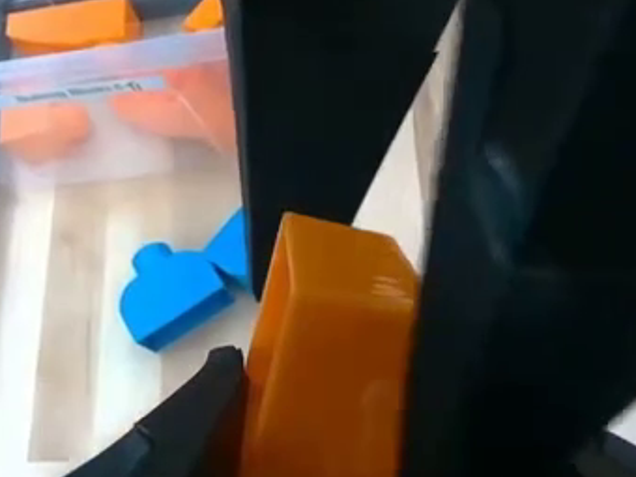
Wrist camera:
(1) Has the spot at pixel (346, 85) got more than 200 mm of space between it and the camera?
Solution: No
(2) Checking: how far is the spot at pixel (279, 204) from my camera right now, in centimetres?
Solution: Approximately 11.2 cm
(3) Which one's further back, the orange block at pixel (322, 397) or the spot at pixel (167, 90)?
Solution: The spot at pixel (167, 90)
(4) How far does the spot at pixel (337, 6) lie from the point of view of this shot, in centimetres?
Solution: Approximately 10.7 cm
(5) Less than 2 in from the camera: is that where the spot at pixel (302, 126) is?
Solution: No
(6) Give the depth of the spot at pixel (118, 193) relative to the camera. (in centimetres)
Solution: Approximately 43.6 cm
